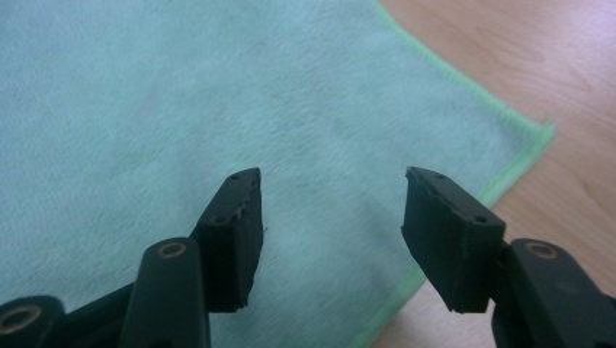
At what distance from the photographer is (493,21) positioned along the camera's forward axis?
0.553ft

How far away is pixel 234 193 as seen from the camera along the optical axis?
0.267 feet

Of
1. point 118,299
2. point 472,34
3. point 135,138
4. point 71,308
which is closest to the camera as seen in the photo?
point 118,299

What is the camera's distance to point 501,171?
13.7 cm

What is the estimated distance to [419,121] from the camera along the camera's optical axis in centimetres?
14.6

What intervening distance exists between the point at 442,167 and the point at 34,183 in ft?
0.57

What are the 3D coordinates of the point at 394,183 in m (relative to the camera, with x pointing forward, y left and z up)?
(0.135, -0.037, -0.004)

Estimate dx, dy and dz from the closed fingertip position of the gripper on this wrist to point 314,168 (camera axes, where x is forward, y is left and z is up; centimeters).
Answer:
(2.4, 0.6, 0.9)

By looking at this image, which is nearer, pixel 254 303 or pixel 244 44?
pixel 254 303

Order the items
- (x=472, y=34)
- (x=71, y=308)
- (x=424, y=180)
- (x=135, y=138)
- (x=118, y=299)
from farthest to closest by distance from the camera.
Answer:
(x=472, y=34)
(x=135, y=138)
(x=71, y=308)
(x=424, y=180)
(x=118, y=299)

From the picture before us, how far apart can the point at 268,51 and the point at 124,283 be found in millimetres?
121

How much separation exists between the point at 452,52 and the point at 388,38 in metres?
0.03

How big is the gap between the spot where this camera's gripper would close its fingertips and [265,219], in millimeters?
33

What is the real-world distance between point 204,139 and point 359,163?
0.07 m

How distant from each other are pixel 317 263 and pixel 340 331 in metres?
0.03

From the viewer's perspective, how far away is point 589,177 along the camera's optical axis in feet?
0.45

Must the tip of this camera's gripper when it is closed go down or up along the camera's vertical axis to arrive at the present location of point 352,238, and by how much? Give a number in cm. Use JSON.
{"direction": "down", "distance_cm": 1.9}

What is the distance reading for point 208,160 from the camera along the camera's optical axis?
137 millimetres

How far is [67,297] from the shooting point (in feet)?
0.38

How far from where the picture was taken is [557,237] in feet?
0.42

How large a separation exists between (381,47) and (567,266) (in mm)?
130

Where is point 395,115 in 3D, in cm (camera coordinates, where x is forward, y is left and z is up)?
(14.6, -4.1, 2.7)

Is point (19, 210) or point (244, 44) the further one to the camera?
point (244, 44)

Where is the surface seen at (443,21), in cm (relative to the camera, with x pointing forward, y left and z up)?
(16.8, -7.3, 8.2)

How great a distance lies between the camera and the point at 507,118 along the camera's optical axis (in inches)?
5.78

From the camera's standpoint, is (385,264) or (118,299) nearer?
(118,299)

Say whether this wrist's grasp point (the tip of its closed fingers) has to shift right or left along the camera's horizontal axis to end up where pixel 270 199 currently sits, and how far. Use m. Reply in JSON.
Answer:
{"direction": "left", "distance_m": 0.024}
